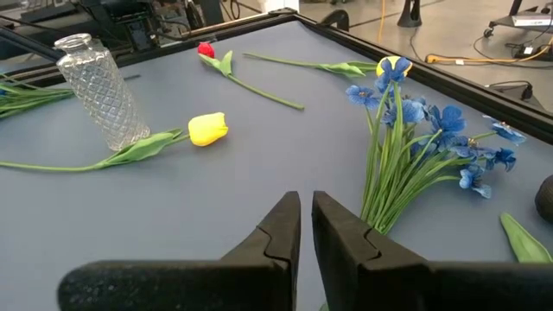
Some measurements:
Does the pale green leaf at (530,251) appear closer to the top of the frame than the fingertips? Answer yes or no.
No.
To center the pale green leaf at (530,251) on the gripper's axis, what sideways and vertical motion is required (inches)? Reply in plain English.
The offset is 6.2 inches to the right and 2.7 inches down.
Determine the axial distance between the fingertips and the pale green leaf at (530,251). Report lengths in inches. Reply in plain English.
2.3 inches or so.
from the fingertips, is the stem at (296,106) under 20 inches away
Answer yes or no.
Yes.
